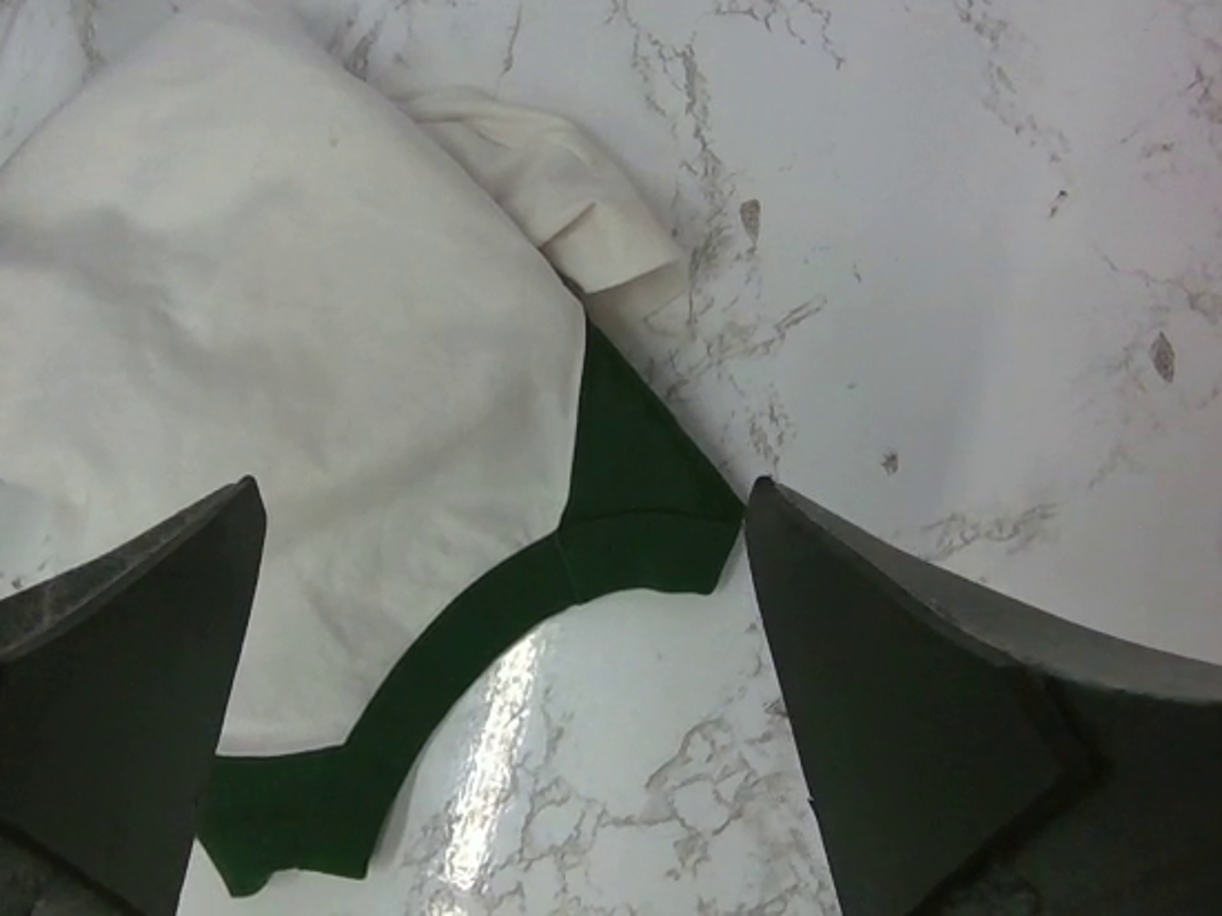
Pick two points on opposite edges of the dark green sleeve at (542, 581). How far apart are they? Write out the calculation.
Real span ≈ 20.4 cm
Edge pixels: (298, 867), (678, 424)
Span in the image = sqrt((678 - 298)^2 + (867 - 424)^2) = 584 px
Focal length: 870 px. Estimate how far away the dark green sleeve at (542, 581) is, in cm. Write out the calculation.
Distance from the camera = focal length * real span / span in the image = 870 * 20.4 / 584 = 30.4 cm
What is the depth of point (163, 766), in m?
0.108
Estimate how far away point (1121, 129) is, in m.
0.264
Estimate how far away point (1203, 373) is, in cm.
24.5
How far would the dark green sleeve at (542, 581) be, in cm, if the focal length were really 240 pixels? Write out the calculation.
Distance from the camera = focal length * real span / span in the image = 240 * 20.4 / 584 = 8.4 cm
